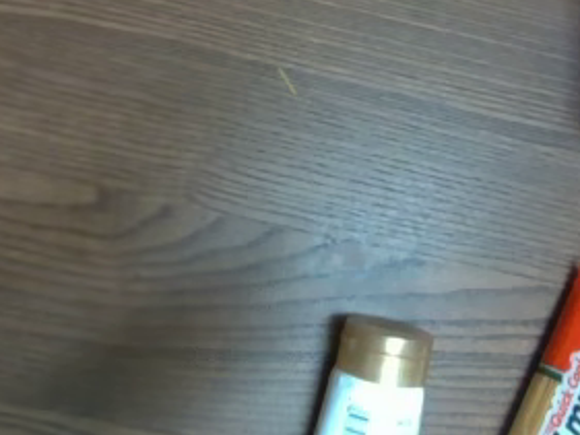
The spot at (x=316, y=3) is at a depth of 39 centimeters.
The distance from the spot at (x=316, y=3) to the spot at (x=180, y=145) is 11 centimeters.
The estimated distance from the spot at (x=252, y=153) to the spot at (x=180, y=38) is 8 centimeters.
The spot at (x=211, y=359) lies at roughly 37 centimeters from the camera.
The distance between the lens and the spot at (x=446, y=120) is 39 centimeters.
The spot at (x=180, y=145) lies at roughly 38 centimeters from the camera.
